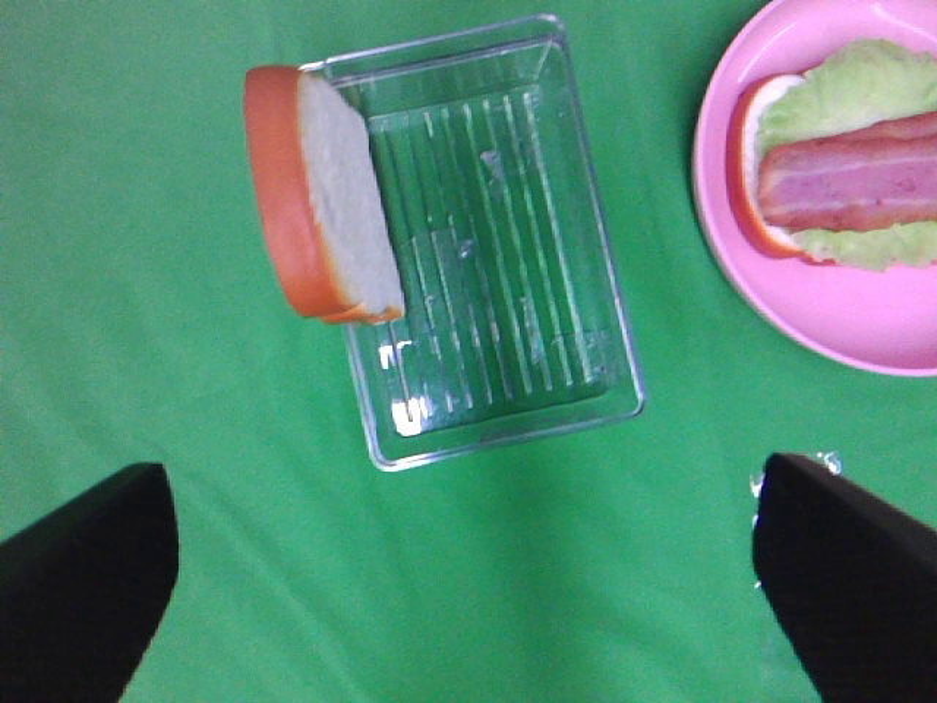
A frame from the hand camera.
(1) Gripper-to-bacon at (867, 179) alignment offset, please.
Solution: 200 mm to the right, then 10 mm up.
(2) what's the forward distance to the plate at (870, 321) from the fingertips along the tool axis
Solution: Around 251 mm.
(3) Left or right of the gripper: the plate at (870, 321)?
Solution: Right.
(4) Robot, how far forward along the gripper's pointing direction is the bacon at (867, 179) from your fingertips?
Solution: Around 253 mm.
